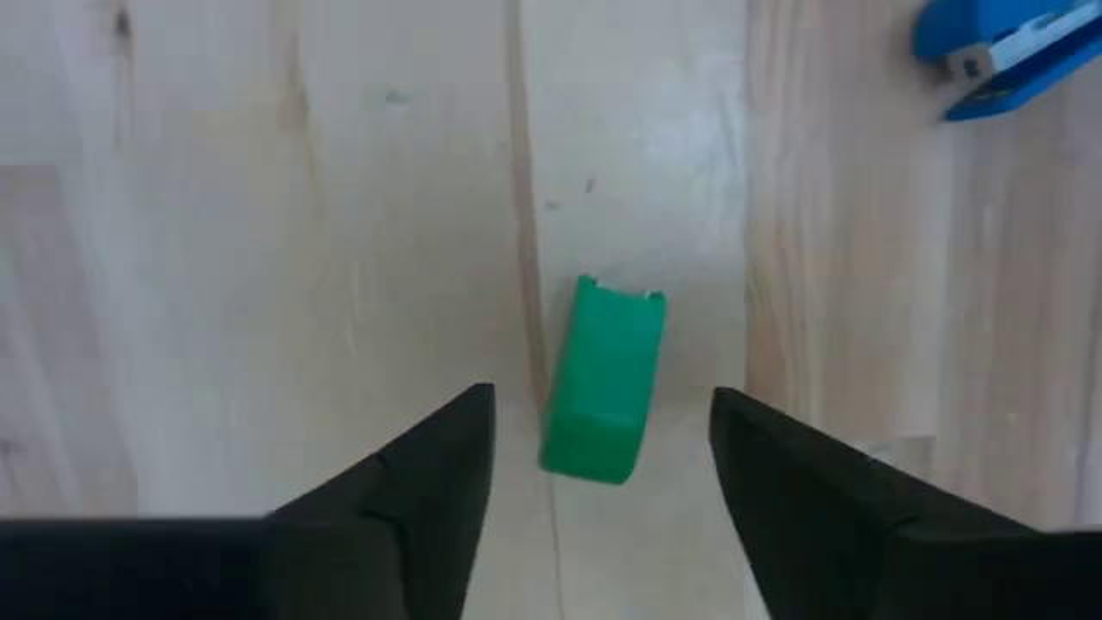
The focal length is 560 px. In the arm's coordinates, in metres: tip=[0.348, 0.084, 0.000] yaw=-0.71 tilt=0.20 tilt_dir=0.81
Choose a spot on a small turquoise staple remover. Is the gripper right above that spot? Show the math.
Small turquoise staple remover: at (1011, 43)
Spot straight below the gripper: (606, 407)
Offset right in the picture ≈ 0.068 m
Offset up in the picture ≈ 0.066 m
Picture right, in the arm's axes = (cos(yaw), sin(yaw)) = (cos(-0.71), sin(-0.71)) = (0.758, -0.652)
Picture up, in the arm's axes = (-sin(yaw), cos(yaw)) = (0.652, 0.758)
Move = offset right × picture right + offset up × picture up = 0.068 × (0.758, -0.652) + 0.066 × (0.652, 0.758) = (0.095, 0.006) m
Goal = tip + move = (0.348, 0.084) + (0.095, 0.006) = (0.443, 0.090) m
Length of the move = √(0.095² + 0.006²) = 0.095 m
Lined up (within 0.02 m)? 0.095 ≥ 0.02, so no
